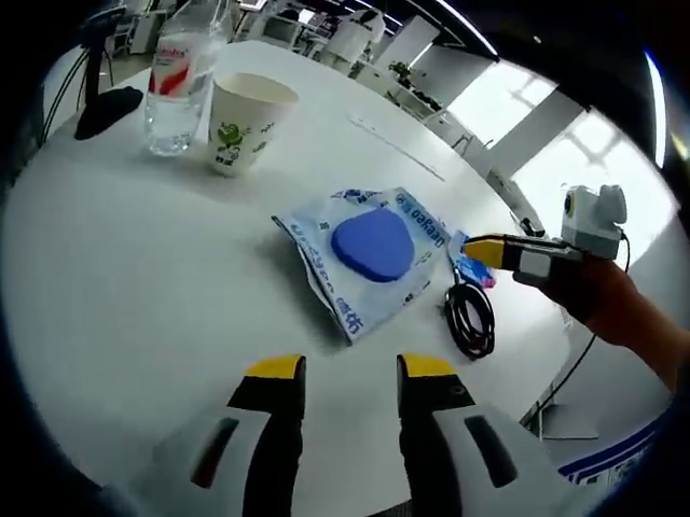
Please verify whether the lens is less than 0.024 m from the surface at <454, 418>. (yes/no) No.
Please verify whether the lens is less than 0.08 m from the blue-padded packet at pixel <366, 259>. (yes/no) No.
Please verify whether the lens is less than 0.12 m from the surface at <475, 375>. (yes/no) No.
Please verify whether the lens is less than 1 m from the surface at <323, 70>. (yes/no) Yes.
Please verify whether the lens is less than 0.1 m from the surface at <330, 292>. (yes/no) No.
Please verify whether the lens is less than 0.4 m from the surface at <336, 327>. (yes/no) Yes.
